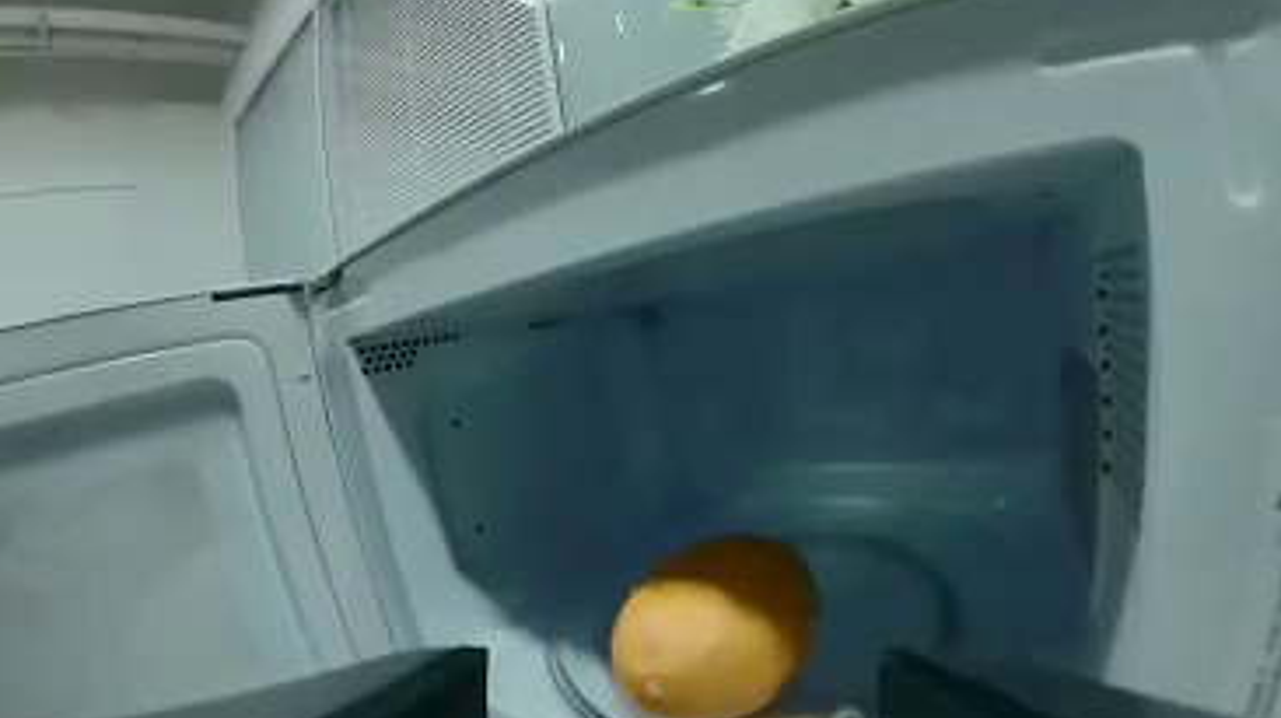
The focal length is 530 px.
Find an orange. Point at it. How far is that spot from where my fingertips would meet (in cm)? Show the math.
Where the fingertips would meet: pixel (636, 645), depth ≈ 10.7 cm
Orange: pixel (712, 632), depth ≈ 16.5 cm
Forward = object depth - fingertip depth = 16.5 - 10.7 = 5.8 cm
Right of the fingertips ≈ 2.1 cm
Down from the fingertips ≈ 2.4 cm
Total distance = √(forward² + right² + down²) = √(5.8² + 2.1² + 2.4²) = 6.6 cm
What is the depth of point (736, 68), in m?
0.10
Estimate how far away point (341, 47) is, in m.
1.39
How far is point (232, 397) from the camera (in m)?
0.19
